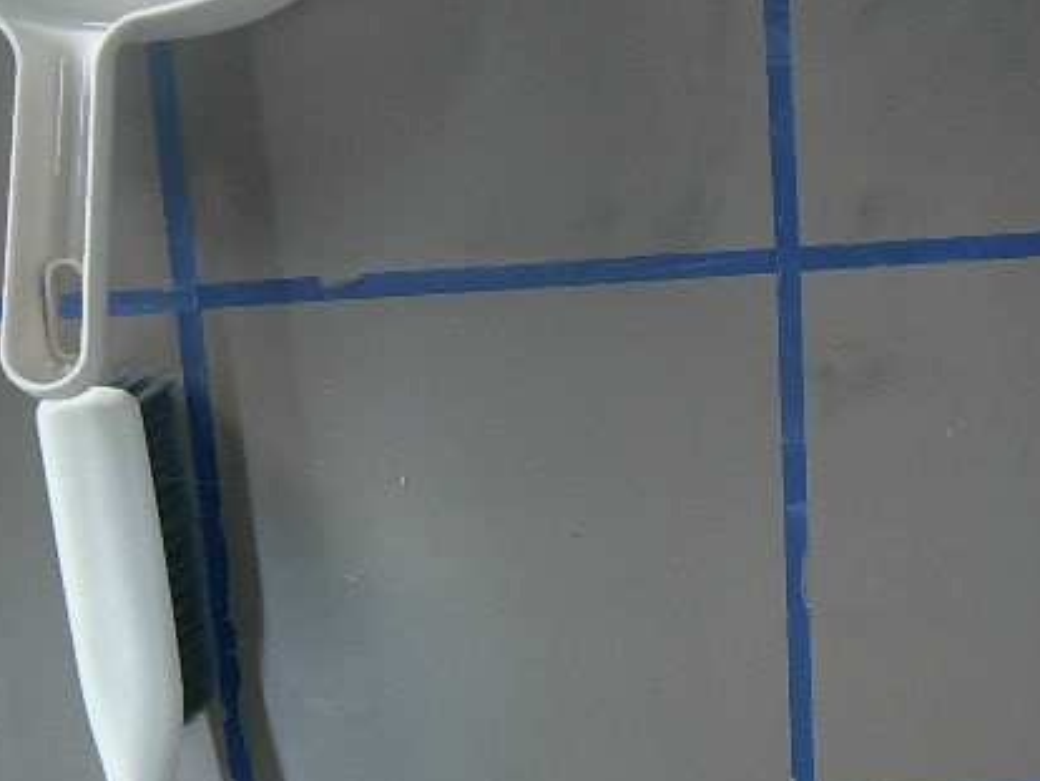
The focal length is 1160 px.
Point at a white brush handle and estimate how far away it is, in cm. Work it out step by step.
Pixel: (91, 435)
Edge pixels: (93, 736), (183, 725)
Size in pixels = √((183 - 93)² + (736 - 725)²) = 91 px
Physical size ≈ 3.4 cm
Depth = focal length × physical size / size in pixels = 1160 × 3.4 / 91 = 43.3 cm
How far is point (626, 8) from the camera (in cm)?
45.4
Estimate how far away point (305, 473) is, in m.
0.482
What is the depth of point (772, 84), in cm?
46.1
